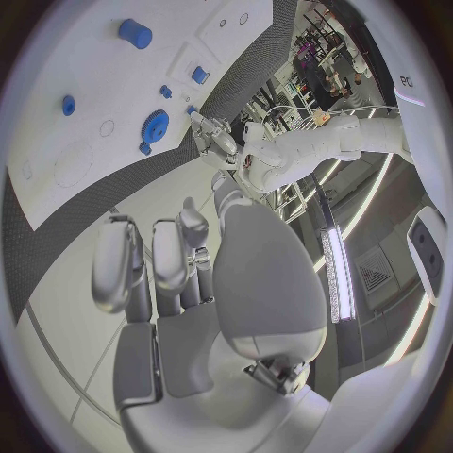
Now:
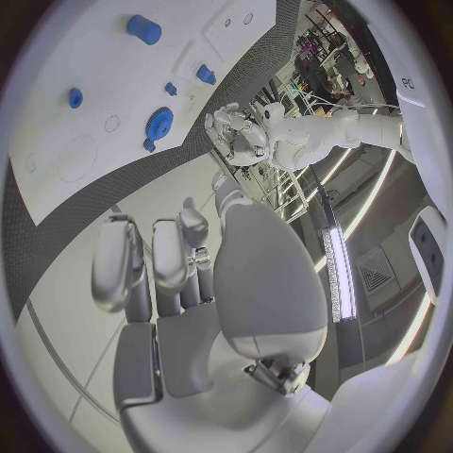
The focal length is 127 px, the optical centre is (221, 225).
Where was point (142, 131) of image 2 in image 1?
[138, 135]
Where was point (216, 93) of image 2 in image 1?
[213, 95]
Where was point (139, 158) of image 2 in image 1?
[135, 161]
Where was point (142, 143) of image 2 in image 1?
[138, 147]
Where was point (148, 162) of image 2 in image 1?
[145, 165]
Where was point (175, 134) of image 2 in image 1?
[171, 136]
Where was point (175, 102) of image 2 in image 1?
[170, 105]
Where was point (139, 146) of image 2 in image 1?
[134, 150]
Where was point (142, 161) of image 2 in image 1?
[138, 164]
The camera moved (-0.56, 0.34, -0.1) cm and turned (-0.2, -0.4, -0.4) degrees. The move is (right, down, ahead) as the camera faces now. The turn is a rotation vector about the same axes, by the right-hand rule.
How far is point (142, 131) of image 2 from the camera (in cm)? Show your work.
In image 1: (138, 135)
Lens distortion: too large to triangulate
Estimated depth ≈ 18.6 cm
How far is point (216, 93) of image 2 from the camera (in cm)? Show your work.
In image 1: (213, 95)
Lens distortion: small
Corrected for the turn = (213, 95) rotated by (0.2, 0.4, 0.4) degrees = (215, 94)
Disparity in x = 215 - 216 = -1 px, too small to triangulate
Estimated depth ≈ 27.7 cm
